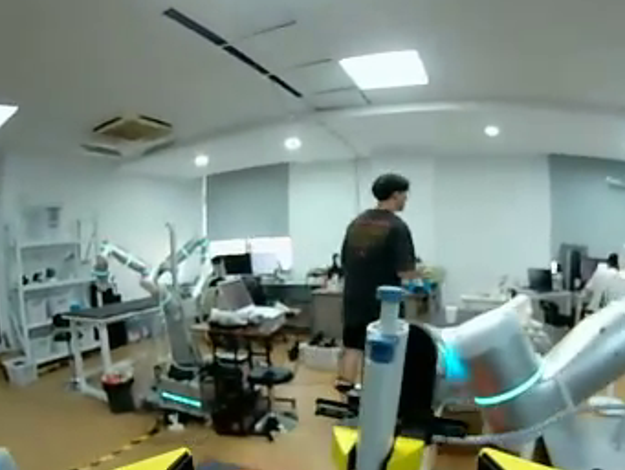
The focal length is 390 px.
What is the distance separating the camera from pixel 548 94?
295.7 centimetres

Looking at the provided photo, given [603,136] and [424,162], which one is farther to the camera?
[424,162]

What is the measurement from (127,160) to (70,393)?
10.098 ft

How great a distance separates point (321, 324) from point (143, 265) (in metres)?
2.02

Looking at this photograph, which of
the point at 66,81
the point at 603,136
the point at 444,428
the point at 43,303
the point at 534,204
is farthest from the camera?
the point at 534,204

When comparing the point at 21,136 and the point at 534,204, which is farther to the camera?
the point at 534,204

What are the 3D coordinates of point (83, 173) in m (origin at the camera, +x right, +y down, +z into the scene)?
(-2.994, -0.945, 4.481)

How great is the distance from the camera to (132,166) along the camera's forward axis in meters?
4.85

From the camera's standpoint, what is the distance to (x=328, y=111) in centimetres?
386.3

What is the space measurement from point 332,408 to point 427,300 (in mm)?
3704

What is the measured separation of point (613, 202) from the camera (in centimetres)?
411.5

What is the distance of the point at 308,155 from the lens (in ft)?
17.92

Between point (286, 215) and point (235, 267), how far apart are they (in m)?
1.12

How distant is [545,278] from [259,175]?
4401mm

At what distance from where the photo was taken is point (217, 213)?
6.39 metres

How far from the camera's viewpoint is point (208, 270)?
10.820 feet

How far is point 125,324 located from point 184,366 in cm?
273.1

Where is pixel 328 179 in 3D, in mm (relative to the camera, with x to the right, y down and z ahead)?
(234, -820, 5649)

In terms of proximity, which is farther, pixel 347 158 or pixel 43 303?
pixel 347 158

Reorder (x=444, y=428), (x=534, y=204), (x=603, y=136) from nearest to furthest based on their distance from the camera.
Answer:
(x=444, y=428) → (x=603, y=136) → (x=534, y=204)

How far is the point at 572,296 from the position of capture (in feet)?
12.35

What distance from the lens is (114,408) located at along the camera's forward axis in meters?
2.54

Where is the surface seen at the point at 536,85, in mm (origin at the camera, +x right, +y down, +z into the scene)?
(1876, -1401, 2820)
